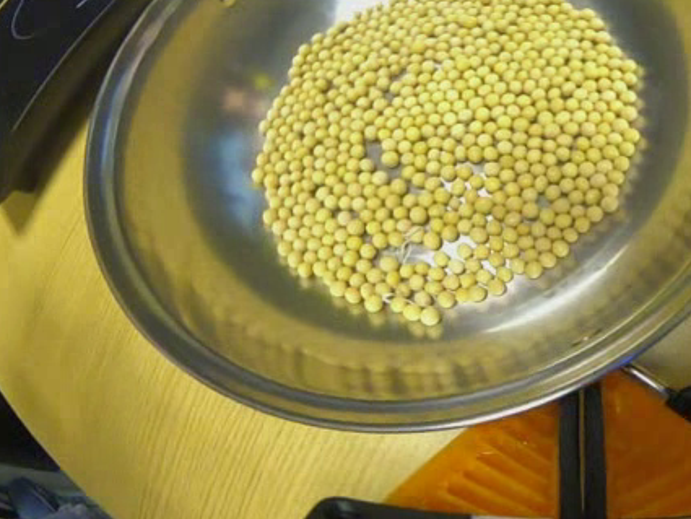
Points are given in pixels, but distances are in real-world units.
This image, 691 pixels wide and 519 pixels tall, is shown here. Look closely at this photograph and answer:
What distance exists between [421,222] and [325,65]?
3.99 inches

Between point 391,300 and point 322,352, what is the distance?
3.4cm

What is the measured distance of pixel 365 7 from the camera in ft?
0.766

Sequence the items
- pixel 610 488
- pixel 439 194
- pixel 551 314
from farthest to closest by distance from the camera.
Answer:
pixel 439 194 → pixel 551 314 → pixel 610 488

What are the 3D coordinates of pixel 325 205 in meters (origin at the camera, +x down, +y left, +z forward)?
(-0.024, 0.008, 0.211)

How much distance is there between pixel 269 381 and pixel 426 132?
12.3 cm

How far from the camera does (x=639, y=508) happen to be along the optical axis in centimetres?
7.8

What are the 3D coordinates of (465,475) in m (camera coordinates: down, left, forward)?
(0.052, -0.020, 0.101)

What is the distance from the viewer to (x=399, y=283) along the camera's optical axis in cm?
19.0

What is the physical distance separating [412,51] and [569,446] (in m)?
0.191

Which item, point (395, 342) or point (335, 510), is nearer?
point (335, 510)

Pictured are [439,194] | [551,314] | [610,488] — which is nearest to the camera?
[610,488]

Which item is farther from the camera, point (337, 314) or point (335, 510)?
point (337, 314)

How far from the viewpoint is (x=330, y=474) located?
0.650 ft

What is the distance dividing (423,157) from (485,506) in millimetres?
148

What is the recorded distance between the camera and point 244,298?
198mm

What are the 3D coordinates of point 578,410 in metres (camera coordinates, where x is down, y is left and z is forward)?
(0.044, -0.051, 0.113)

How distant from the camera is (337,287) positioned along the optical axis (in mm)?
199

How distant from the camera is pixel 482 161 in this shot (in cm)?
18.7

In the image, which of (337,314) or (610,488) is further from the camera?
(337,314)

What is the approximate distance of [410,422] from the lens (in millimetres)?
115

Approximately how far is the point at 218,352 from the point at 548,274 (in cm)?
11.4

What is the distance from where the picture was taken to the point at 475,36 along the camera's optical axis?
204 mm
